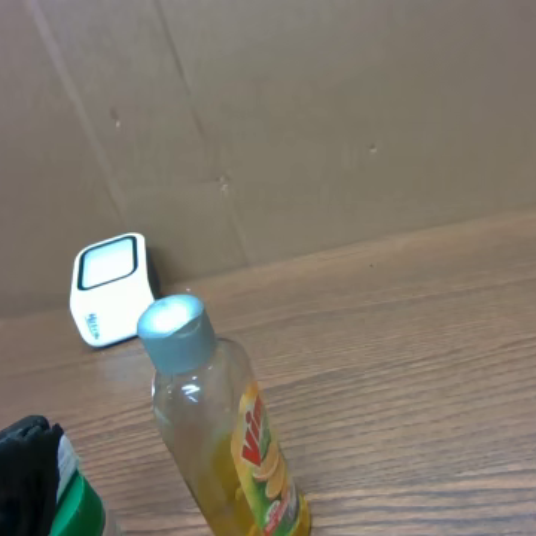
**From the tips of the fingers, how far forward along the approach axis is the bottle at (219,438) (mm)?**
Around 97 millimetres

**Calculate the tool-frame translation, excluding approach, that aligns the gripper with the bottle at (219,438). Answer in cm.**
Left 4.4 centimetres, down 9.3 centimetres

